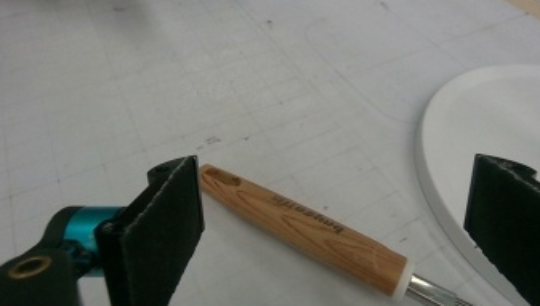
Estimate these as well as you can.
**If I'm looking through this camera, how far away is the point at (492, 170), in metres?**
0.084 metres

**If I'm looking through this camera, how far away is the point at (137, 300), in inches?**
2.6 inches

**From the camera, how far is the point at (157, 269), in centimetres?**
7.4 centimetres

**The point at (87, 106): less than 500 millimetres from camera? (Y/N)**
Y

